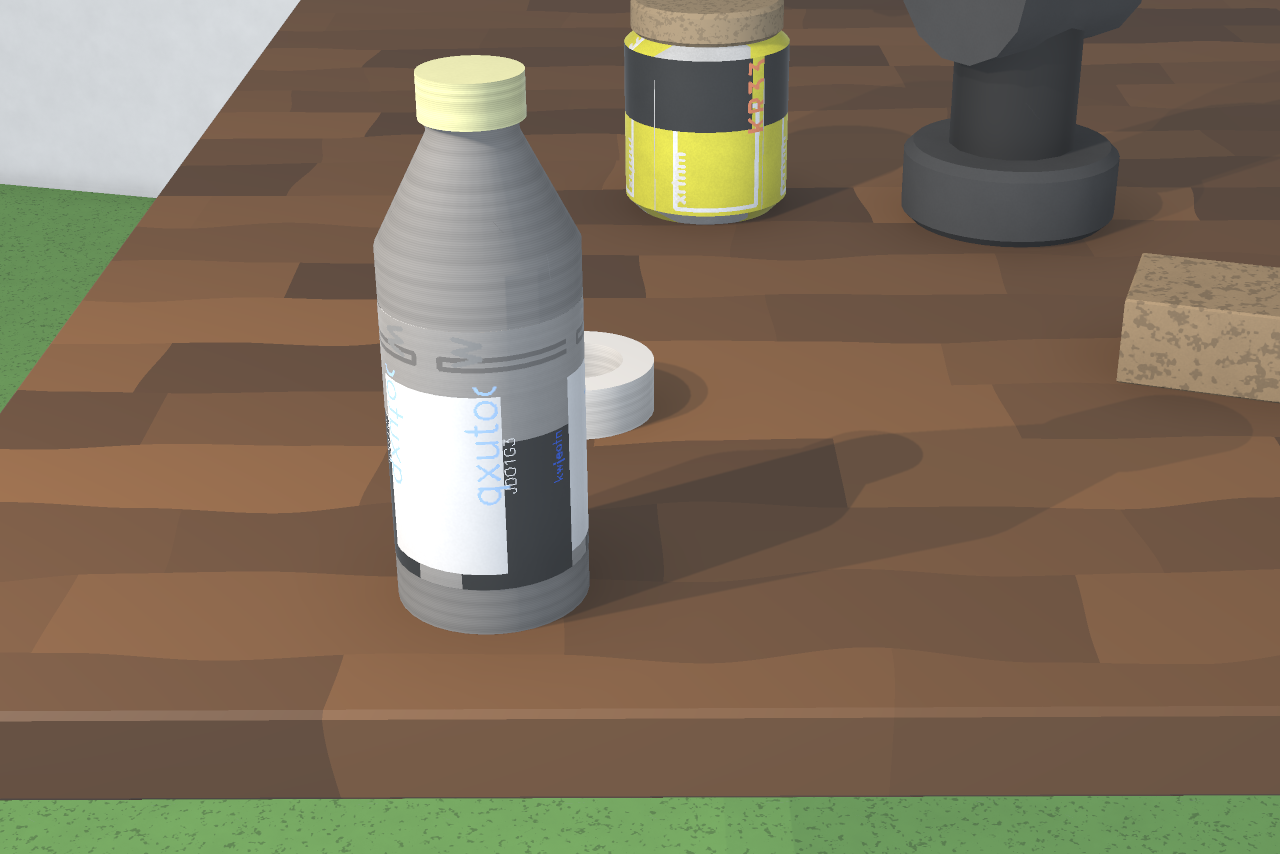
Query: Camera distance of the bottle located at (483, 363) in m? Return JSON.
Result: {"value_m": 0.522}
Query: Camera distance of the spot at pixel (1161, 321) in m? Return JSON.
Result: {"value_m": 0.701}
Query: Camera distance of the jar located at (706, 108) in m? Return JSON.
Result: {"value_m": 0.851}
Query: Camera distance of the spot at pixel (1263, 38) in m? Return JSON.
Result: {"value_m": 1.183}
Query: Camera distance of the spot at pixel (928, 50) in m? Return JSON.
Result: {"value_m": 1.164}
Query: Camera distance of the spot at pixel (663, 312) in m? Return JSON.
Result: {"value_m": 0.784}
